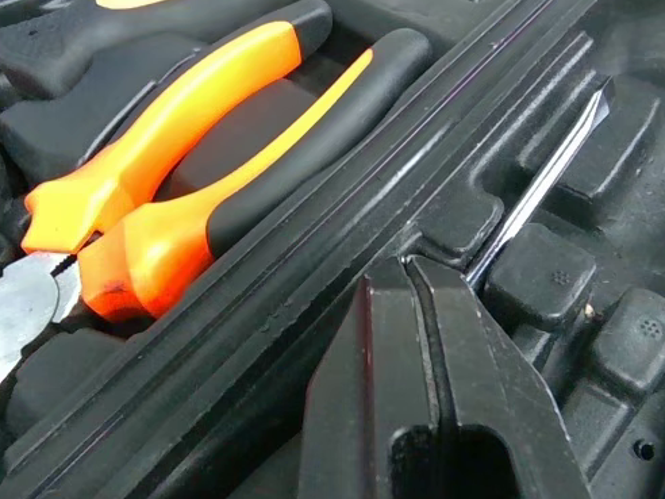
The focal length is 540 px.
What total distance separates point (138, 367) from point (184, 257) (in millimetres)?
24

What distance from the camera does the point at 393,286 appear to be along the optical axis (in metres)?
0.080

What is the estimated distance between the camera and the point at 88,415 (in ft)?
0.276

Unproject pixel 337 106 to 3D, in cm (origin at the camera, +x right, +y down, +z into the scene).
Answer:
(0.1, -3.2, 12.1)

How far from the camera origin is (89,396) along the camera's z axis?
0.280 feet

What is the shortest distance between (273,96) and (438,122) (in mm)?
46

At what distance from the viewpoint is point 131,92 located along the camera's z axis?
5.29 inches

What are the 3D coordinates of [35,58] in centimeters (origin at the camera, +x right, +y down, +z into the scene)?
(-7.6, -4.9, 14.0)

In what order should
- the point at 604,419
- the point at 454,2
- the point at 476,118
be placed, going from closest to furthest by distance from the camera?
1. the point at 604,419
2. the point at 476,118
3. the point at 454,2

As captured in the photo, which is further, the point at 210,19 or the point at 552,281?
the point at 210,19

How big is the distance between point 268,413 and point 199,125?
7.4 centimetres

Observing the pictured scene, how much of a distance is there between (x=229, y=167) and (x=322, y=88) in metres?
0.035

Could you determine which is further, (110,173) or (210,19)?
(210,19)

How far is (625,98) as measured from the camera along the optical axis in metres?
0.127

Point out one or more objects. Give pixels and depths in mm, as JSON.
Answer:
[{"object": "screwdriver", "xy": [546, 185], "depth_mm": 116}]

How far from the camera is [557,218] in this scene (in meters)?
0.122

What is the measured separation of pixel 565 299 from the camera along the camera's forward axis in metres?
0.096

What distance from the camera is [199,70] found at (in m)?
0.130
